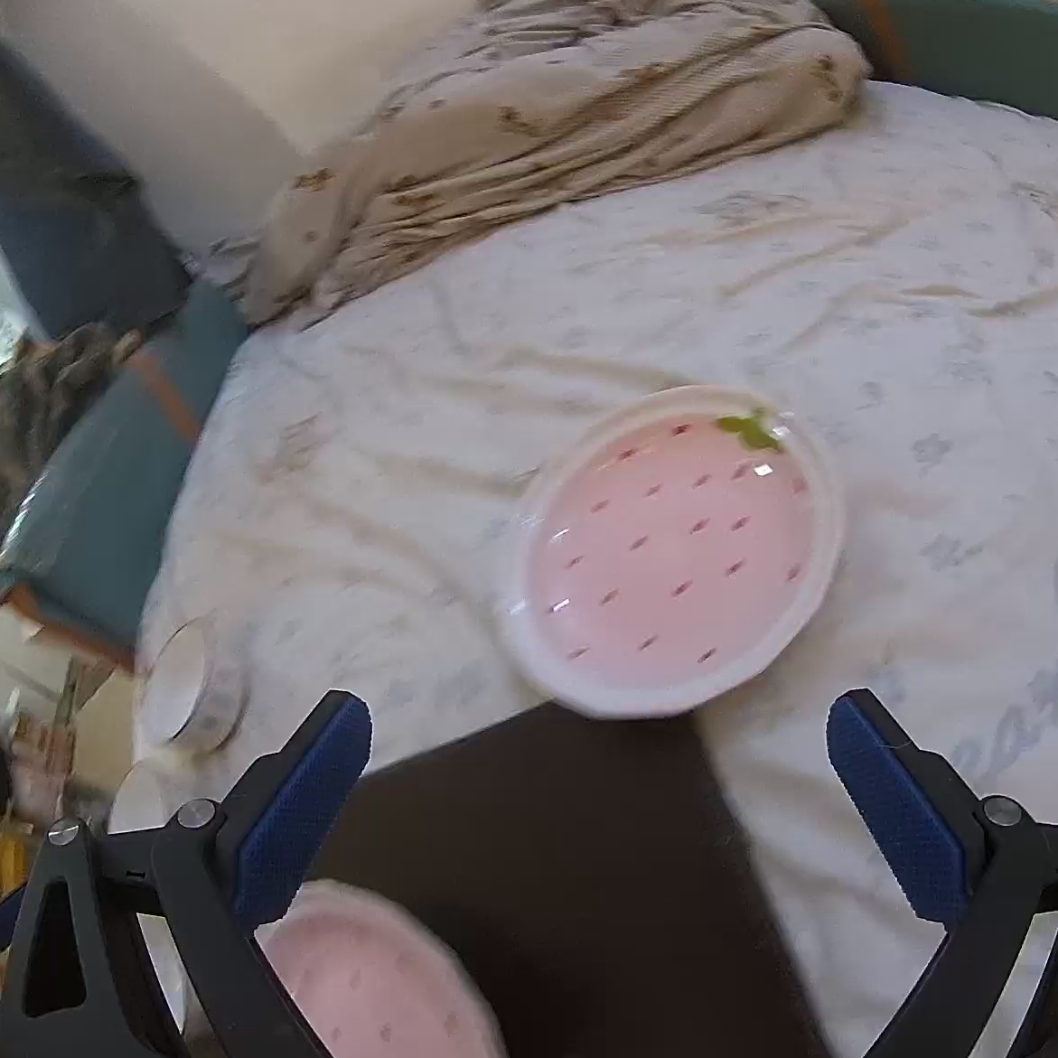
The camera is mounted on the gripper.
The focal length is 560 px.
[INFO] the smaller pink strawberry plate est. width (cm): 18.8
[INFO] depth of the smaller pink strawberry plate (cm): 30.2
